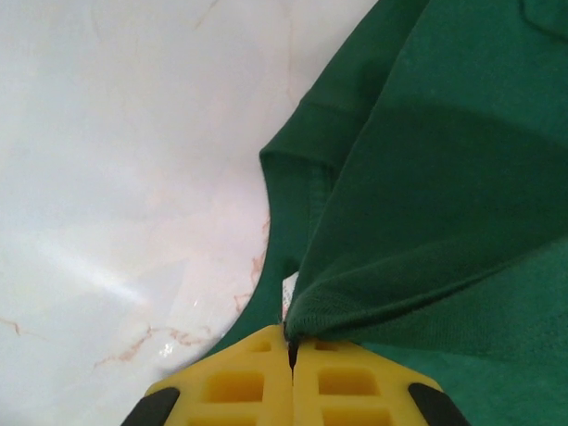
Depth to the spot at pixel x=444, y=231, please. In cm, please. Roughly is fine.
around 15cm
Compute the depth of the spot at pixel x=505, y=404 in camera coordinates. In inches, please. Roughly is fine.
around 6in
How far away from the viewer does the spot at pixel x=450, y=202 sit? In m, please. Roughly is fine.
around 0.16m
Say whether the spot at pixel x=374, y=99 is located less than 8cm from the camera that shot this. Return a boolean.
false
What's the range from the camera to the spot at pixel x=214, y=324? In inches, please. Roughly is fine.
around 7in
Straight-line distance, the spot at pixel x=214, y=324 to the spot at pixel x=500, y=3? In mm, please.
around 198mm
